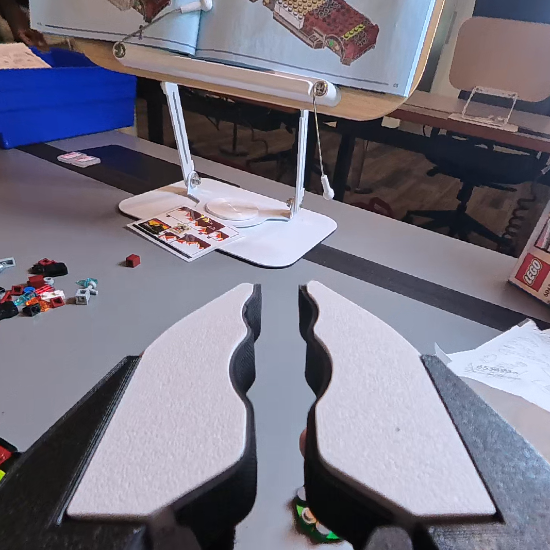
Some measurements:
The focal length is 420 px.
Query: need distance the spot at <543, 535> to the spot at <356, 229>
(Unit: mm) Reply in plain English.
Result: The direct distance between the spot at <543, 535> and the spot at <356, 229> works out to 483 millimeters.
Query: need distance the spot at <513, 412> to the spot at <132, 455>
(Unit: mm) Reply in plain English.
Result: The direct distance between the spot at <513, 412> and the spot at <132, 455> works out to 218 millimeters.
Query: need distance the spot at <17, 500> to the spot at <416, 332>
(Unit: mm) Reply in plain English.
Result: The direct distance between the spot at <17, 500> and the spot at <416, 332> works out to 326 millimeters.
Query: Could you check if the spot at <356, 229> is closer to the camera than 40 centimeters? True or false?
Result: False.
